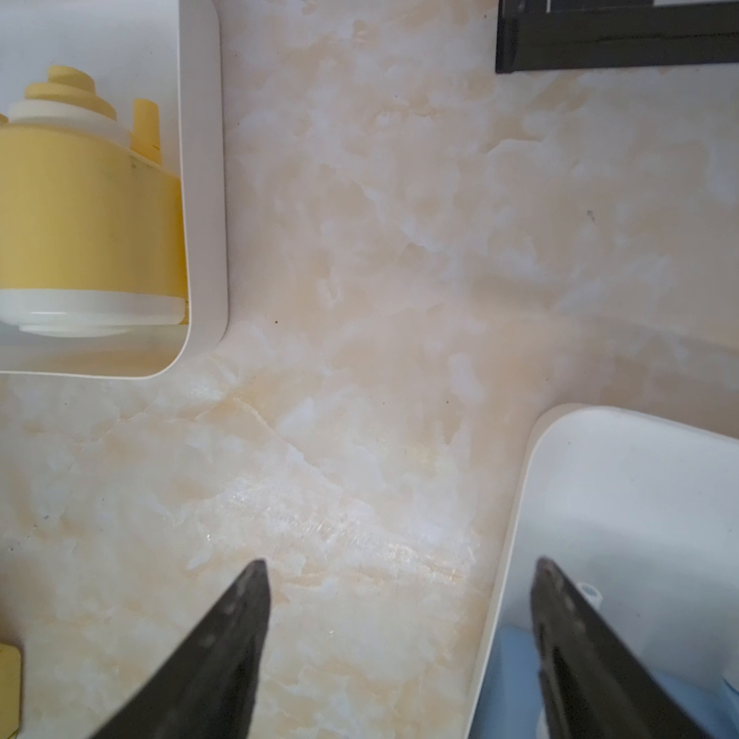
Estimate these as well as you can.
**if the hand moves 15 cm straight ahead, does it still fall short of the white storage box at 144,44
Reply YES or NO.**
YES

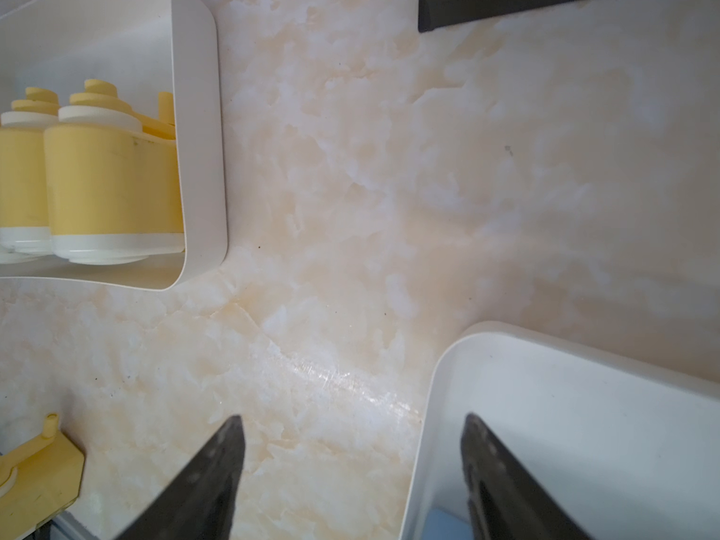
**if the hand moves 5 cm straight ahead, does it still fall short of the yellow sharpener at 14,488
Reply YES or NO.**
YES

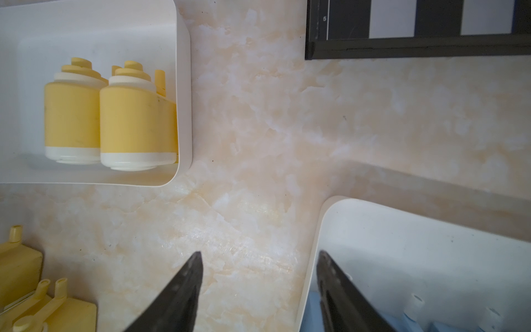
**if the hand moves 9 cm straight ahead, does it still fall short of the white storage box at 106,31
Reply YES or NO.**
YES

